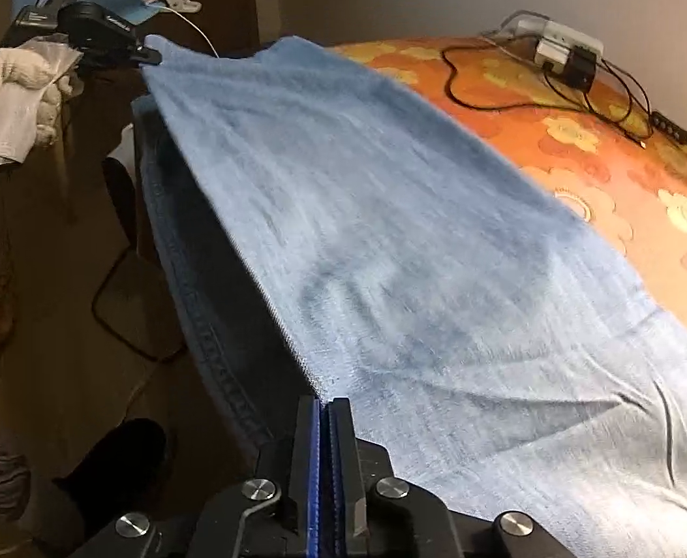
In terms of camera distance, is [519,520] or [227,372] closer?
[519,520]

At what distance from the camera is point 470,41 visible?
0.548 metres

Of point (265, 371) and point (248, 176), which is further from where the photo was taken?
point (248, 176)

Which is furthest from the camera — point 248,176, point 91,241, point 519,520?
point 91,241

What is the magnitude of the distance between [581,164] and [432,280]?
24.4cm

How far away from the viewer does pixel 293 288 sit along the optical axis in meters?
0.171

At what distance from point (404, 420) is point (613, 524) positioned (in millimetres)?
100

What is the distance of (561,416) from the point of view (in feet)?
0.460

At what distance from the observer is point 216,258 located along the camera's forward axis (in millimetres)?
195

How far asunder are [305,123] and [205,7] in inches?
61.44

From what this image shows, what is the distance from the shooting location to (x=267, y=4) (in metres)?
1.475

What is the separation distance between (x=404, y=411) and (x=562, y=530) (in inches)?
3.09

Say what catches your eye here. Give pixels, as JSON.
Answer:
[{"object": "orange flowered table", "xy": [673, 183]}]

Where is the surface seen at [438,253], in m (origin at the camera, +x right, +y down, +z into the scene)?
(0.047, -0.013, 0.194)

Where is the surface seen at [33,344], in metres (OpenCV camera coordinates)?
(-0.611, 0.119, 0.614)

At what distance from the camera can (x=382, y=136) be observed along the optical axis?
0.264 metres

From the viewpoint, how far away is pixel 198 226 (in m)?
0.210

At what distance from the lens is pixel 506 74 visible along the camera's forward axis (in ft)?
1.468
